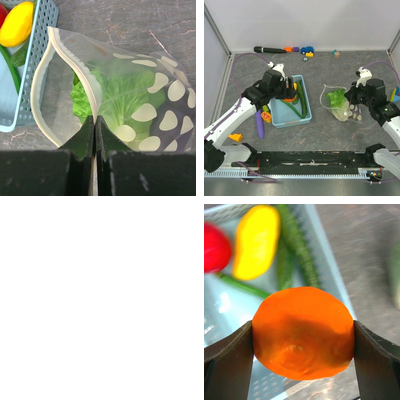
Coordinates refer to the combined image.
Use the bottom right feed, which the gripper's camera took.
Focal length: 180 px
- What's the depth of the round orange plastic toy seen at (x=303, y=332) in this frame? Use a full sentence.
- The camera is separated from the round orange plastic toy seen at (x=303, y=332) by 11.4 centimetres.
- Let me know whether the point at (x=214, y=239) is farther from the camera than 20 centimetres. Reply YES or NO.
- YES
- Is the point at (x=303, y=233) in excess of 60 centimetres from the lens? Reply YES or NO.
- NO
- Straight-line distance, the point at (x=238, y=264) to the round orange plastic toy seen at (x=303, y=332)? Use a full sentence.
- As the crow flies, the point at (x=238, y=264) to the round orange plastic toy seen at (x=303, y=332) is 19.8 centimetres.
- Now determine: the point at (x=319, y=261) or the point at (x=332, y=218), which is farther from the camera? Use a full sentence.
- Of the point at (x=319, y=261) and the point at (x=332, y=218), the more remote from the camera is the point at (x=332, y=218).
